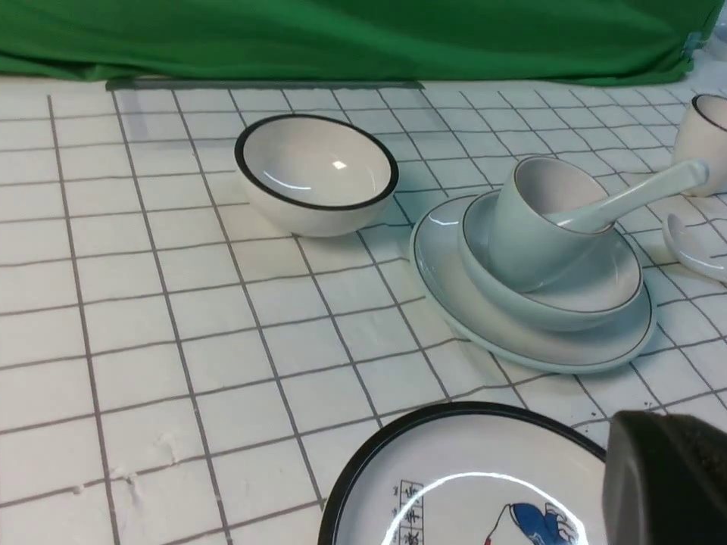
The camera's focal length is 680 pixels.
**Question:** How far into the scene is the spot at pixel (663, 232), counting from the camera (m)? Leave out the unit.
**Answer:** 0.555

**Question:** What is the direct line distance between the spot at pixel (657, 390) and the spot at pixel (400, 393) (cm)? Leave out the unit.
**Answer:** 17.9

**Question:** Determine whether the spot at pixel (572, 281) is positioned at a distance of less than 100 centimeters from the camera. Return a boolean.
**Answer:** True

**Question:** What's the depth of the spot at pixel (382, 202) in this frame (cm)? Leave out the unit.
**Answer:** 45.7

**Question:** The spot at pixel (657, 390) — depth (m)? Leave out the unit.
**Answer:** 0.448

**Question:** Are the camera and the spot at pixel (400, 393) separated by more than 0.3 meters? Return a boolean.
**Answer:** True

